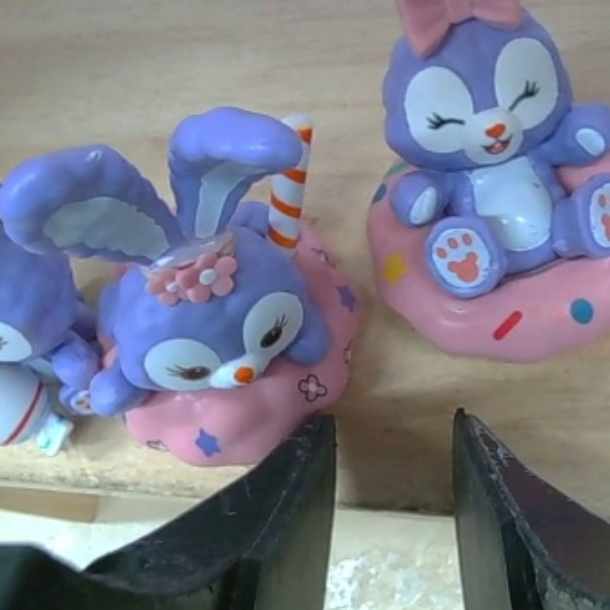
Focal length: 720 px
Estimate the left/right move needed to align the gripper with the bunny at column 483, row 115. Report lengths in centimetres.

From here, 1.7 centimetres to the right.

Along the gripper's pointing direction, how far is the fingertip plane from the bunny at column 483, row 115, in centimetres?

Approx. 3.3 centimetres.

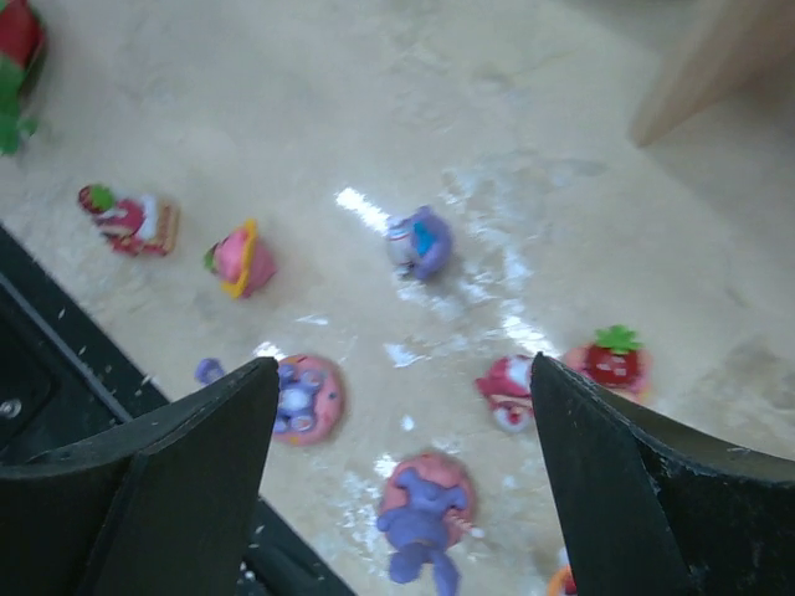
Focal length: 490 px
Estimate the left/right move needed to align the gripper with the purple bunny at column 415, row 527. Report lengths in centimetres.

From here, 0.6 centimetres to the right.

